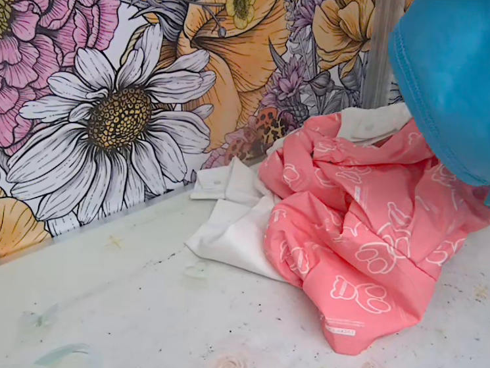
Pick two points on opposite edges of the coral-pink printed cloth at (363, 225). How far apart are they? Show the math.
Real size: about 25.7 cm
Opposite edges: (280, 148), (434, 291)
Size in pixels = sqrt((434 - 280)^2 + (291 - 148)^2) = 210 px
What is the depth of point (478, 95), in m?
0.290
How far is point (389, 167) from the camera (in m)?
0.546
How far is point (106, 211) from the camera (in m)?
0.710
